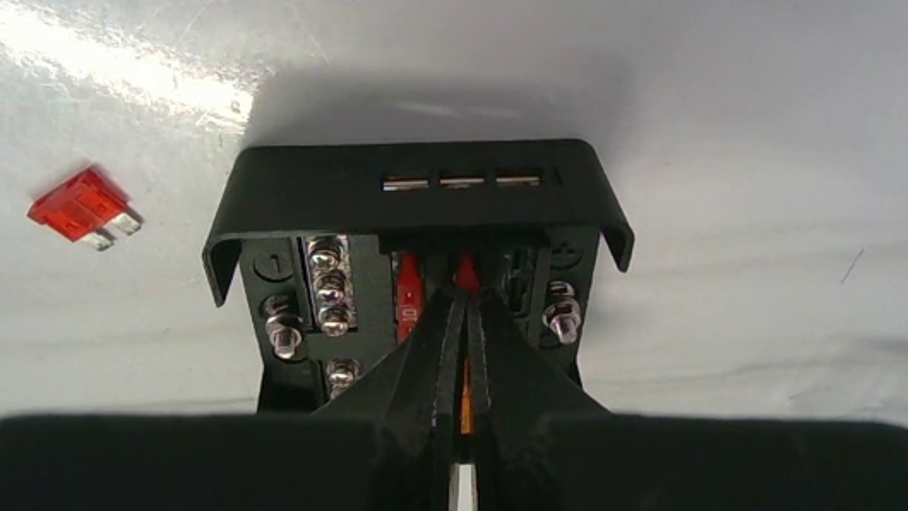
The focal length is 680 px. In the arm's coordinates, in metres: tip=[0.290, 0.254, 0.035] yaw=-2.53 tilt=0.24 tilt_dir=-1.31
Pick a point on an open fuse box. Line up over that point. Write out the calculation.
Open fuse box: at (422, 215)
Where the gripper would land: (445, 215)
Error right in the image ~ -0.006 m
Error up in the image ~ 0.021 m
Image right, in the arm's axes = (cos(yaw), sin(yaw)) = (cos(-2.53), sin(-2.53)) = (-0.819, -0.574)
Image up, in the arm's axes = (-sin(yaw), cos(yaw)) = (0.574, -0.819)
Move = error right * image right + error up * image up = -0.006 * (-0.819, -0.574) + 0.021 * (0.574, -0.819) = (0.017, -0.014) m
New position = tip + move = (0.290, 0.254) + (0.017, -0.014) = (0.307, 0.240) m
Distance to move = sqrt(0.017**2 + (-0.014)**2) = 0.022 m
Lined up before the move (within 0.02 m)? 0.022 >= 0.02, so no
